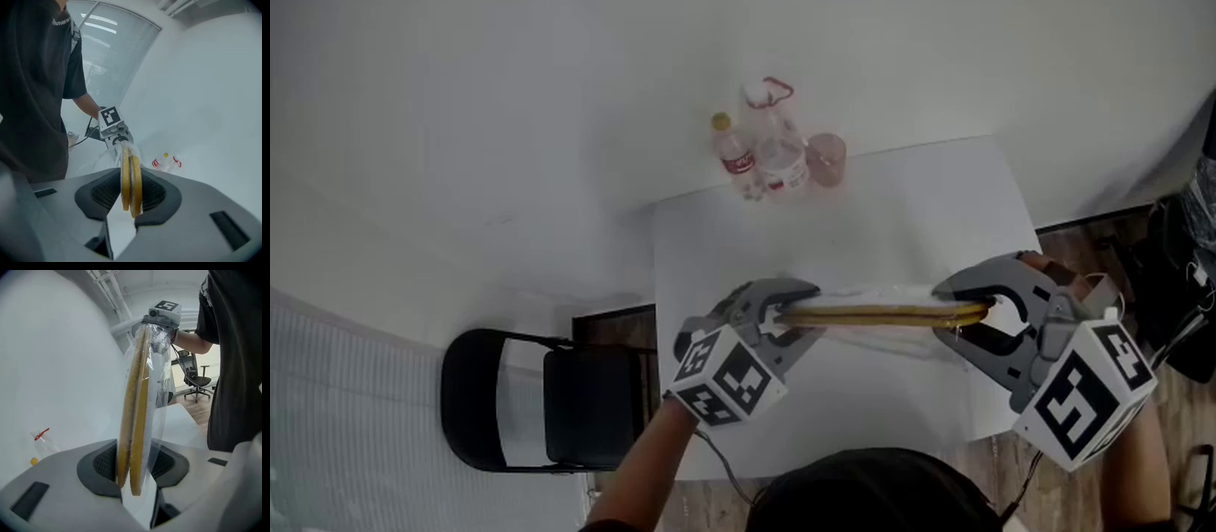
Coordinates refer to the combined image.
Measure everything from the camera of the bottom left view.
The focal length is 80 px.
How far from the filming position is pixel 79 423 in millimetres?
369

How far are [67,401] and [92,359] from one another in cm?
46.2

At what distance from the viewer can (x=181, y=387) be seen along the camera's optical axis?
2158 mm

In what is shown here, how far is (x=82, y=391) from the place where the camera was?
1.461 feet

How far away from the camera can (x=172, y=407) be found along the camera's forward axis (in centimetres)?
51.6

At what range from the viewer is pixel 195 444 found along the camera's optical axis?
234 mm

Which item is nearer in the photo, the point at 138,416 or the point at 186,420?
the point at 138,416

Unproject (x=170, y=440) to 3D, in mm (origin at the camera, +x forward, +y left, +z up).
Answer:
(307, -180, -182)

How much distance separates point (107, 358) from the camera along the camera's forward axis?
0.909 m

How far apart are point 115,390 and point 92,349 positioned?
0.515 m

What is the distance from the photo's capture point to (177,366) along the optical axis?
200.0cm

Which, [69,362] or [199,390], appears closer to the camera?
[69,362]

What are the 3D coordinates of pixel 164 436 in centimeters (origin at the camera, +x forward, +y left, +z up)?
(33.9, -16.5, -17.4)

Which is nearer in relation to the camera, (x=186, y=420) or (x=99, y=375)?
(x=186, y=420)

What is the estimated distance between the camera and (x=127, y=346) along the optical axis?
1.834 meters

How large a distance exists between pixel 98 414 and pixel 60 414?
0.275 m

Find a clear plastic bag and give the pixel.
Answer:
(162,385)

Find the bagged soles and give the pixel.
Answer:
[132,398]

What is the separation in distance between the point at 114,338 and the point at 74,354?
1646mm
